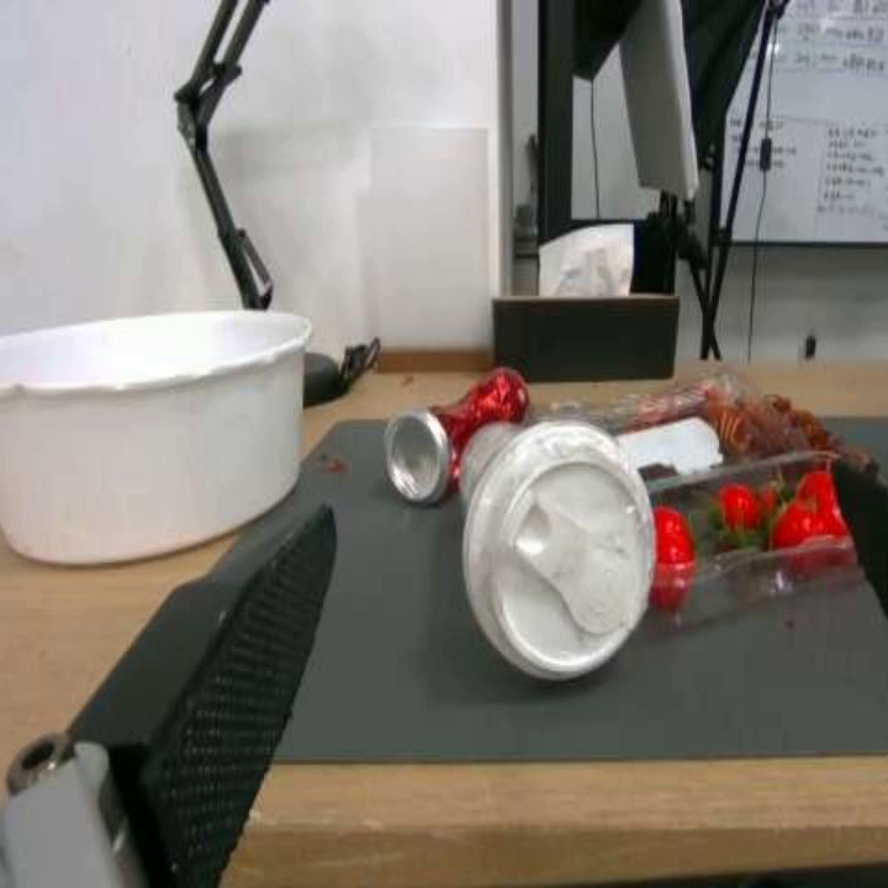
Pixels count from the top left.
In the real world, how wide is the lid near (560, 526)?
3.5 in
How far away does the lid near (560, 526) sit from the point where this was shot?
10.5 in
